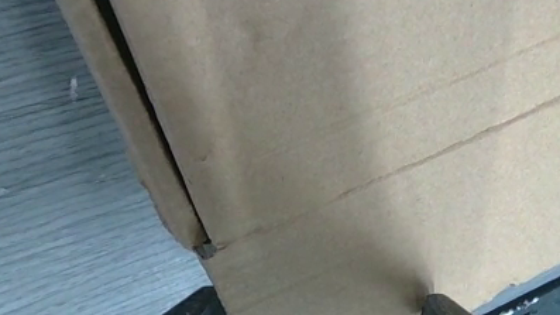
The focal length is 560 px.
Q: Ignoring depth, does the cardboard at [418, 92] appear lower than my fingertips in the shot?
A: no
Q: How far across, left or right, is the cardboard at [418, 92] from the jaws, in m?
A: right: 0.021 m
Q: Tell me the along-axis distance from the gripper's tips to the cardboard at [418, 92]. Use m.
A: approximately 0.014 m
